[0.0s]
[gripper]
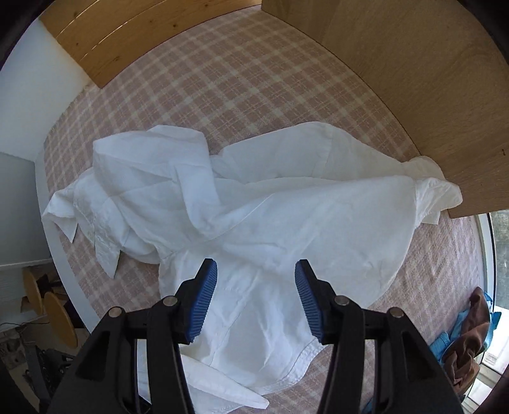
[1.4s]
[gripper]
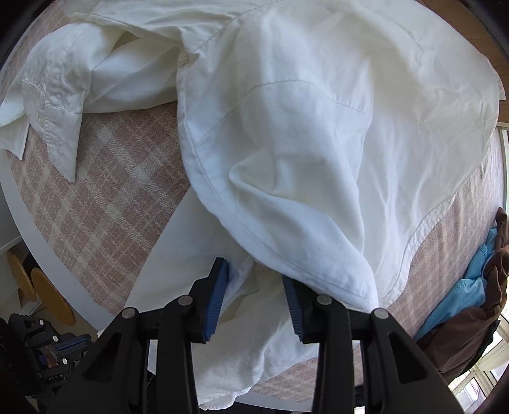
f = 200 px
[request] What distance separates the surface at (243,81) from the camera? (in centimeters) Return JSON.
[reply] {"result_cm": 7.6}
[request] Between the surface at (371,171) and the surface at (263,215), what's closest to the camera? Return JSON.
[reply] {"result": "surface at (263,215)"}
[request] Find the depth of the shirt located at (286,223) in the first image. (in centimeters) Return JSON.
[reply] {"result_cm": 19.5}
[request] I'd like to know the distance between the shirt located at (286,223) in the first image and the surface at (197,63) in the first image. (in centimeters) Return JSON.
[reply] {"result_cm": 30.0}
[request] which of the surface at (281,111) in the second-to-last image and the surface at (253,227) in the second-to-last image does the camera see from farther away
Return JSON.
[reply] {"result": "surface at (281,111) in the second-to-last image"}
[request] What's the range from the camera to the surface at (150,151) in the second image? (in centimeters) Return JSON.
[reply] {"result_cm": 11.7}
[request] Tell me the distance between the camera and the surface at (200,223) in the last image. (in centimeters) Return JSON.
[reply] {"result_cm": 12.8}
